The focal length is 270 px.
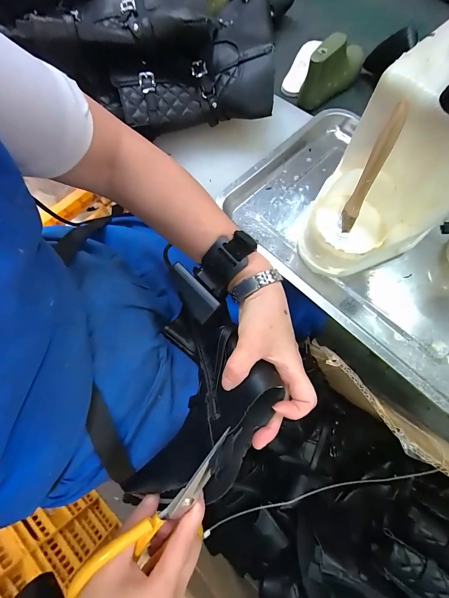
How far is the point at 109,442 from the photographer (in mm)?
273

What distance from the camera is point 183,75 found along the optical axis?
371 millimetres

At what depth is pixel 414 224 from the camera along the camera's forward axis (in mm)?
310

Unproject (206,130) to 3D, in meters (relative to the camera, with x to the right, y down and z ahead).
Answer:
(-0.027, -0.248, 0.404)

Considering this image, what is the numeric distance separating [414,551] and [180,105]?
687 mm

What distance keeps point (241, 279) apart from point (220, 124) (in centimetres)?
27.7

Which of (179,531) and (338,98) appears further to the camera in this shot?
(338,98)

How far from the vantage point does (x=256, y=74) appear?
360 millimetres

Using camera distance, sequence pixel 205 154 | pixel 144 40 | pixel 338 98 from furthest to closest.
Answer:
pixel 338 98 → pixel 205 154 → pixel 144 40

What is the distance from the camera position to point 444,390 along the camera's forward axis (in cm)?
30.4

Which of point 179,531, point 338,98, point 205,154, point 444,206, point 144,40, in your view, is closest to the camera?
point 179,531

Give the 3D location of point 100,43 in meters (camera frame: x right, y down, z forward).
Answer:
(-0.148, -0.307, 0.328)

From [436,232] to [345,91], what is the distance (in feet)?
1.173

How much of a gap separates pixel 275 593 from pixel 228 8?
114.8 centimetres

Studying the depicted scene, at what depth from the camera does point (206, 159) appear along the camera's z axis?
0.458 m

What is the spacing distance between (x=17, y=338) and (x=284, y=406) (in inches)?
8.07

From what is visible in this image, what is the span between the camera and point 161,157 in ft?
0.857

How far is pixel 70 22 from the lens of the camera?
0.315 m

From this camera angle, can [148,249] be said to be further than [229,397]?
Yes

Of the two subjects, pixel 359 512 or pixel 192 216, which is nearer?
pixel 192 216

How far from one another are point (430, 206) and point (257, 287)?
0.208 m

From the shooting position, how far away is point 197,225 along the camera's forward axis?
0.260 meters

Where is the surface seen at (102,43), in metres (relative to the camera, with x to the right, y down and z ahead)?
(-0.146, -0.307, 0.329)
